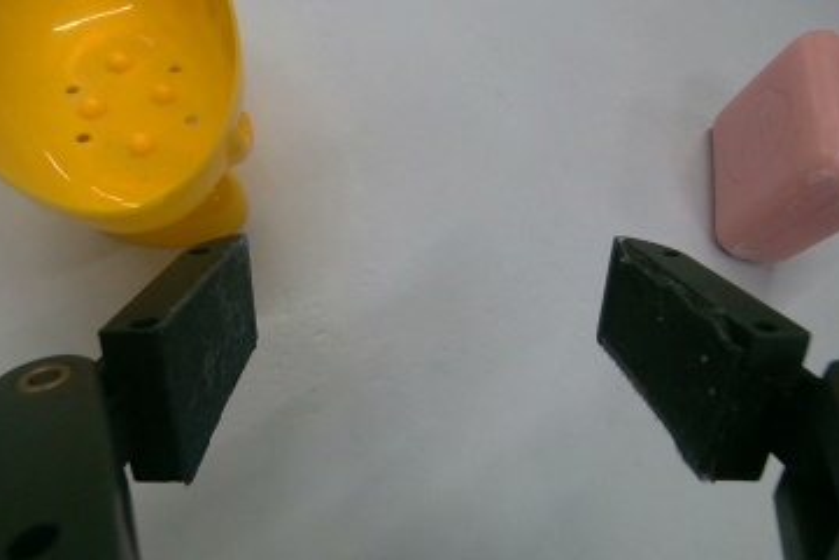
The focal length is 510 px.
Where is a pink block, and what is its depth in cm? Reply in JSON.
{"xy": [802, 127], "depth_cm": 17.1}
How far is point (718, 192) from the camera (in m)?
0.204
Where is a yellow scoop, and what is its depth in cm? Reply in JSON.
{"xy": [89, 87], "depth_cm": 16.1}
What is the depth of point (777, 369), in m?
0.072
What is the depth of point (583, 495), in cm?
14.9
